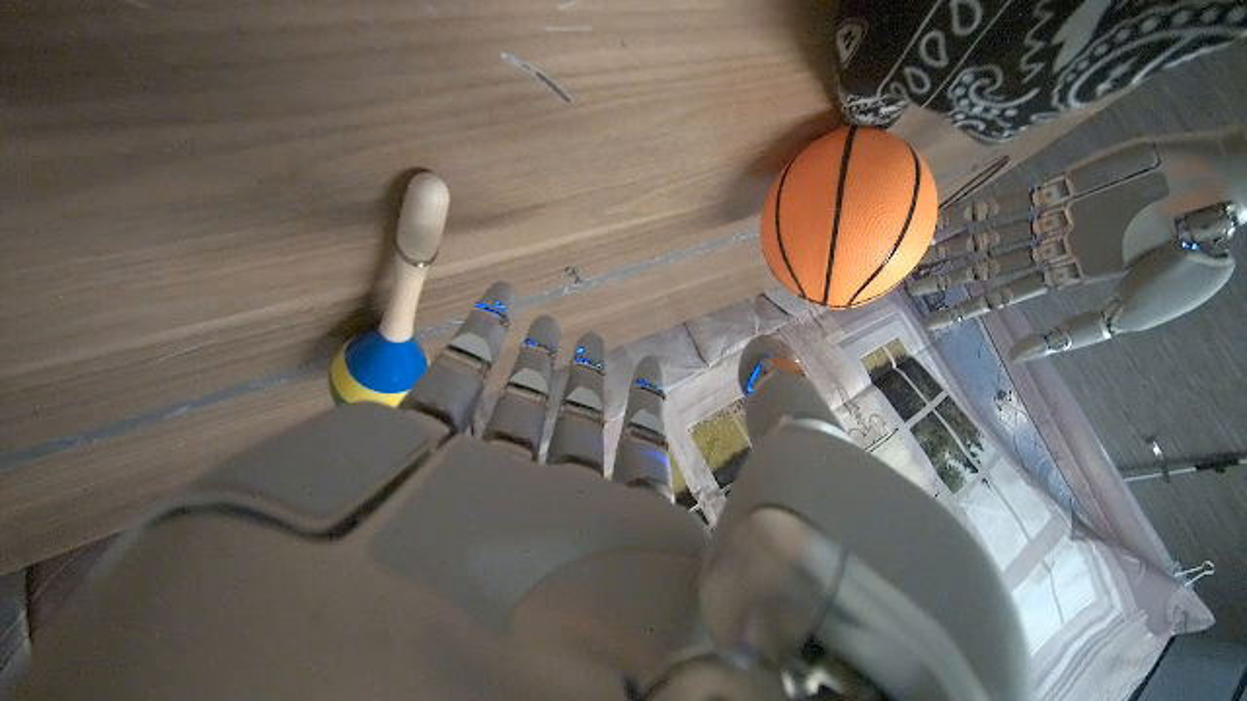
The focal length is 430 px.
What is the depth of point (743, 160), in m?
0.294
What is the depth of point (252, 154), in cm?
14.4
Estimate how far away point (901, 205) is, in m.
0.261
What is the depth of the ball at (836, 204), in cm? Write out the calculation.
Physical span ≈ 10.0 cm
Opposite edges: (792, 160), (905, 273)
Span in pixels = √((905 − 792)² + (273 − 160)²) = 160 px
Depth = focal length × physical span ÷ span in pixels = 430 × 10.0 ÷ 160 = 26.9 cm
